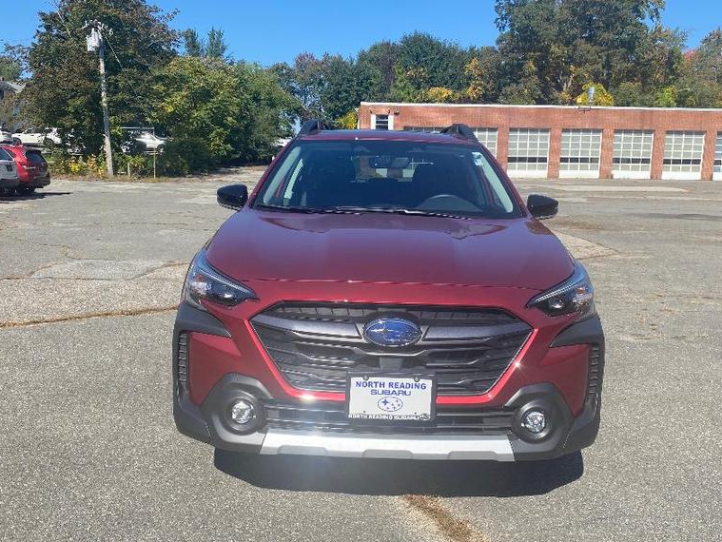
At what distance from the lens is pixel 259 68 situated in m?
65.6

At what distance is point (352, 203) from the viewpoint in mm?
4340

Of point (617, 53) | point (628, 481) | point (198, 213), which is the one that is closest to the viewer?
point (628, 481)

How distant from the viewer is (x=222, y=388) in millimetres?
3005

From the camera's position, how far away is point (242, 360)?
2.98m

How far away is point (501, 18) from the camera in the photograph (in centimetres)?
7654

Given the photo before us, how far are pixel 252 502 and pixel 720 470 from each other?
2367 millimetres

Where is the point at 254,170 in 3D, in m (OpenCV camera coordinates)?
(-6.57, -6.20, 44.52)

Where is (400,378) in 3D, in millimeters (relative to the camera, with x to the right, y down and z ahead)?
(161, 435, 2897)

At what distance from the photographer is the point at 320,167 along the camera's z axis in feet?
15.6

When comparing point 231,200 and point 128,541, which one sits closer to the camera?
point 128,541

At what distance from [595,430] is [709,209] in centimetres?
2077

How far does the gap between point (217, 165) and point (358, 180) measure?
40.3m

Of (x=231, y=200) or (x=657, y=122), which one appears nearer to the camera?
(x=231, y=200)

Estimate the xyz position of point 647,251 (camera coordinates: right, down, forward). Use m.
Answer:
(4.63, -0.32, 11.53)

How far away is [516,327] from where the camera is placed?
116 inches

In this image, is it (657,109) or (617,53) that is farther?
(617,53)

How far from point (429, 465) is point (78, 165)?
32560 mm

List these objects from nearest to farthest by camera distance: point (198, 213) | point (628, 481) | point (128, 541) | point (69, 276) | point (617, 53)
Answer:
point (128, 541) → point (628, 481) → point (69, 276) → point (198, 213) → point (617, 53)

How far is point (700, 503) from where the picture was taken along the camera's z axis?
3.30 meters

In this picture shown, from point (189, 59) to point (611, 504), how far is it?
3693cm

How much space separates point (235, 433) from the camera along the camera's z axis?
299 centimetres

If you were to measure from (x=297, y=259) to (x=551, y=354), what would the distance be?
117 cm
